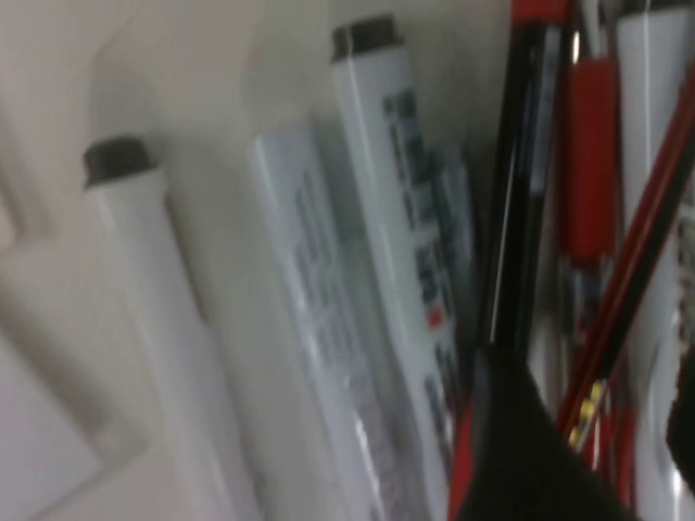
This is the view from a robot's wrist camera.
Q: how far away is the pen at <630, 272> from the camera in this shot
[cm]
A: Maybe 13.7 cm.
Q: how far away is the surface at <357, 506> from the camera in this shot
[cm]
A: Maybe 16.6 cm.
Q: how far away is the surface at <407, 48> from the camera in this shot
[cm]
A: Maybe 15.2 cm.
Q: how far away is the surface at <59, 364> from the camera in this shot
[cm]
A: Maybe 17.1 cm.
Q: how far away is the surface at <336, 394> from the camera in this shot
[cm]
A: Maybe 15.7 cm.
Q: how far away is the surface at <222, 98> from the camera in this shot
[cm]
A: Maybe 15.5 cm.
